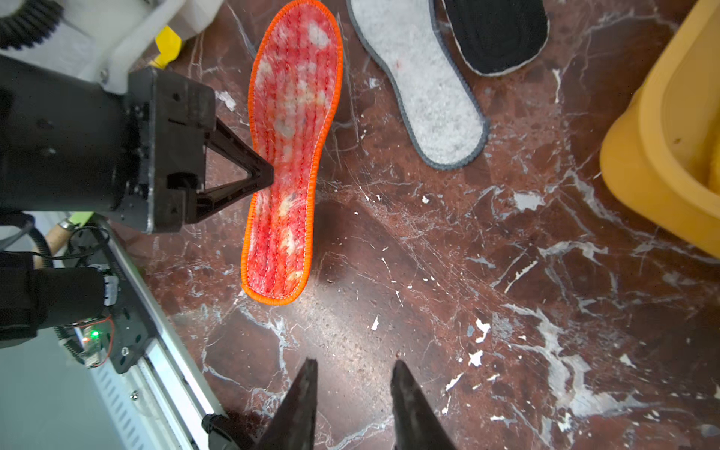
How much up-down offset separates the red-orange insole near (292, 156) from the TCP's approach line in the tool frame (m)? up by 0.042
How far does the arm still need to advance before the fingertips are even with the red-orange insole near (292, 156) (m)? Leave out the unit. 0.151
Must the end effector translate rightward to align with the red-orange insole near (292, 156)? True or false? False.
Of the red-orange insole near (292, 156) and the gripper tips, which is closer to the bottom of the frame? The gripper tips.
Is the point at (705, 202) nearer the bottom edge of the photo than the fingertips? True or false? False.
